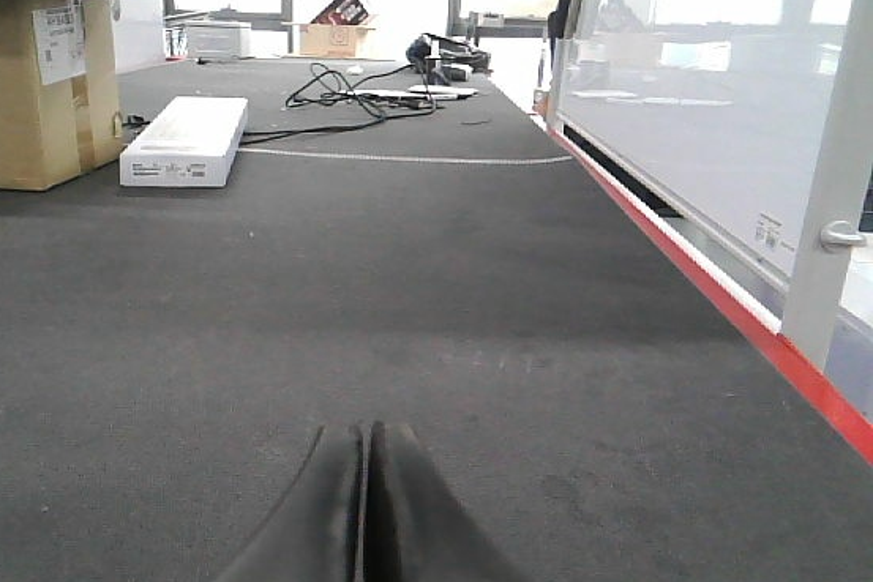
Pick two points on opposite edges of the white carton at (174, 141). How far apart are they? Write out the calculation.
True size: about 14.7 cm
Edge pixels: (134, 141), (239, 141)
Apparent size = 239 - 134 = 105 px
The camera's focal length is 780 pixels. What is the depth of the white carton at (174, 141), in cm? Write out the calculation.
Distance from the camera = focal length * true size / apparent size = 780 * 14.7 / 105 = 109.2 cm
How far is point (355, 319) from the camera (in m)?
0.644
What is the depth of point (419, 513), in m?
0.088
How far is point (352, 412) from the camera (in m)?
0.499
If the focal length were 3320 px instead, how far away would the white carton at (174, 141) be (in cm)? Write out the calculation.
Distance from the camera = focal length * true size / apparent size = 3320 * 14.7 / 105 = 464.8 cm
